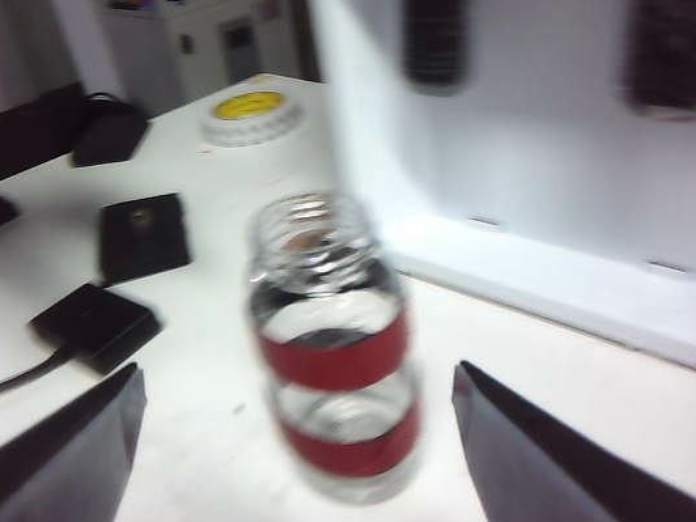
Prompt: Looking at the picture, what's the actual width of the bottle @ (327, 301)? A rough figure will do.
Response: Around 5 centimetres across.

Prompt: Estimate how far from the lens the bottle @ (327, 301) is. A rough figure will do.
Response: Estimated at 21 centimetres.

